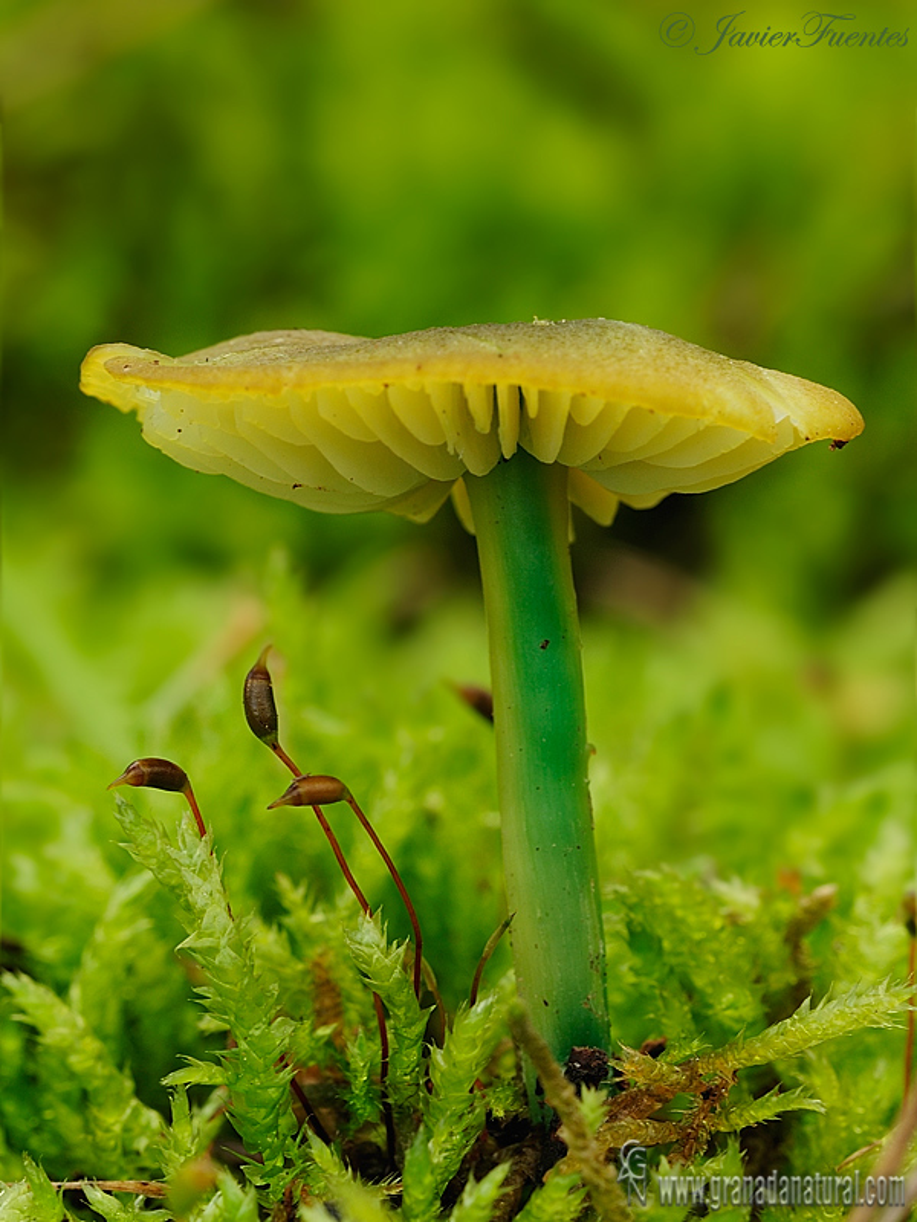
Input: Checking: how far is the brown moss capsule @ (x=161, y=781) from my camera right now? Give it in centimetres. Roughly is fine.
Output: Approx. 6 cm.
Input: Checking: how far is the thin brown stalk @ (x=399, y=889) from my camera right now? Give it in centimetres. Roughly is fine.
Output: Approx. 6 cm.
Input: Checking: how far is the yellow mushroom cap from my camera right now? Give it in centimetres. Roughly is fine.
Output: Approx. 5 cm.
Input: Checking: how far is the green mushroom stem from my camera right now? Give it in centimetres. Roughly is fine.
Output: Approx. 6 cm.
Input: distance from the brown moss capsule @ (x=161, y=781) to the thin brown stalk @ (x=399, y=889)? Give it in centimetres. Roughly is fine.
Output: Approx. 1 cm.
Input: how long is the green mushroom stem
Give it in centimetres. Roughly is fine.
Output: Approx. 2 cm.
